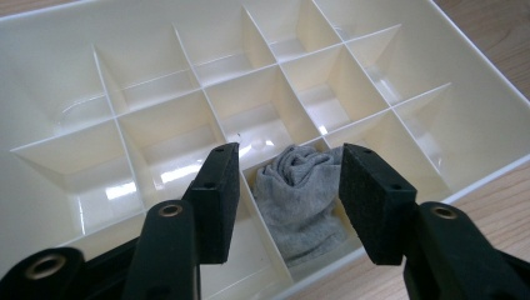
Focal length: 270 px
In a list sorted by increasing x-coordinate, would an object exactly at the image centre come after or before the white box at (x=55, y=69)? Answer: After
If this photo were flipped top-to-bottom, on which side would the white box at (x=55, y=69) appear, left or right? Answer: Left
